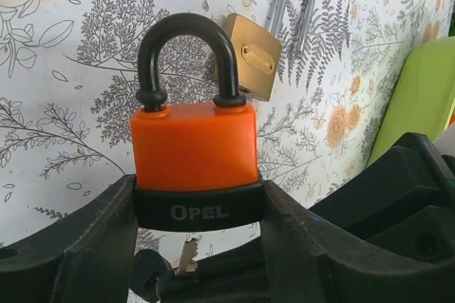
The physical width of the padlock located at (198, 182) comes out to forty millimetres.
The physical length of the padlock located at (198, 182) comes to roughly seventy-two millimetres.
